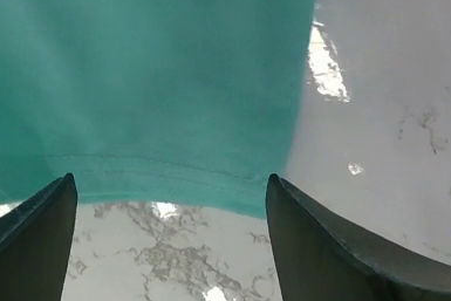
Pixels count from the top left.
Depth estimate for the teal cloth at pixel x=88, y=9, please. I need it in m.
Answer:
It's about 0.171 m away.
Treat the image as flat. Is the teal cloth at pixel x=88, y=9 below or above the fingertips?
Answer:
In the image, the teal cloth at pixel x=88, y=9 is above the fingertips.
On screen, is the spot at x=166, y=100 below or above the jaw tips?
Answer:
The spot at x=166, y=100 appears above the jaw tips in the picture.
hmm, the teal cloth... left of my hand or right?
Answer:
Looks like left.
